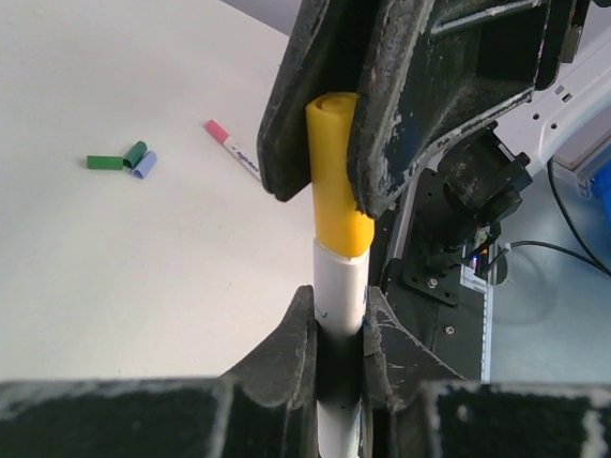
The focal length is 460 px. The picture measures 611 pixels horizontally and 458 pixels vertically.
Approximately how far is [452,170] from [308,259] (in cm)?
16.9

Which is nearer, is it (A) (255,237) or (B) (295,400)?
(B) (295,400)

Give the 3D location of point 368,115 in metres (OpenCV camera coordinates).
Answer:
(0.011, -0.020, 0.081)

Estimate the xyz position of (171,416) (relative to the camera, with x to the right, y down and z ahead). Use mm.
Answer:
(-10, 14, 34)

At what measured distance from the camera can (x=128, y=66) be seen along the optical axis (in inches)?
21.46

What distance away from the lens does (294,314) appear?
115 mm

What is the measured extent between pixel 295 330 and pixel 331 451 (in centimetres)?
4.5

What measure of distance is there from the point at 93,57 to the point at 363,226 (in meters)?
0.534

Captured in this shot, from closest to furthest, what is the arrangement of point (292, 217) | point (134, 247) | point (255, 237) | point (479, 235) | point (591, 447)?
point (591, 447) < point (134, 247) < point (255, 237) < point (292, 217) < point (479, 235)

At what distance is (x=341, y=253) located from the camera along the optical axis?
0.341 ft

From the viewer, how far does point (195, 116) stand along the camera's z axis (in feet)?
1.754

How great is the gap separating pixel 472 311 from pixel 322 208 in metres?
0.442

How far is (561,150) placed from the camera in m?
0.756

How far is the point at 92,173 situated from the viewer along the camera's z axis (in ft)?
1.456

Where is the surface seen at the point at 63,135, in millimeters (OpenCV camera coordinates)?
(-228, -89, 459)

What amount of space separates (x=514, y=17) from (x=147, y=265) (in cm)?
35.8

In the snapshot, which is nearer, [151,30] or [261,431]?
[261,431]

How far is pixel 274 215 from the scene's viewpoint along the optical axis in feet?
1.599

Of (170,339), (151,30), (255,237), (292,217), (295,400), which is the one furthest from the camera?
(151,30)

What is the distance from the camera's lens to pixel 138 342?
36.7 centimetres

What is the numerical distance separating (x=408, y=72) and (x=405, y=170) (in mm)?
21

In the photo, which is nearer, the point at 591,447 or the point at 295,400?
the point at 591,447

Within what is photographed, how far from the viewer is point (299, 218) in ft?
1.628
